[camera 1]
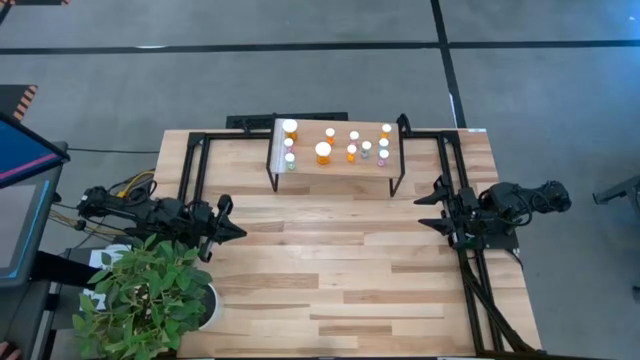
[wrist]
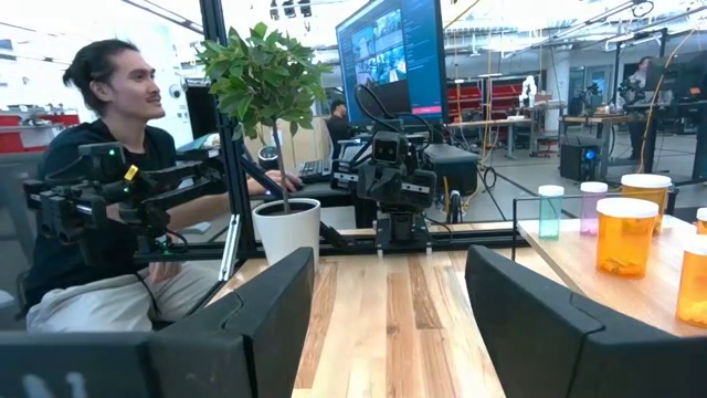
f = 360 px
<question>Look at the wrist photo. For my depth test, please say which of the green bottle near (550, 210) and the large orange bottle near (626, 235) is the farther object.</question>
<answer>The green bottle</answer>
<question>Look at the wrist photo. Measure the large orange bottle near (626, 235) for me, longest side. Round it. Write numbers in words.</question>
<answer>Seven centimetres</answer>
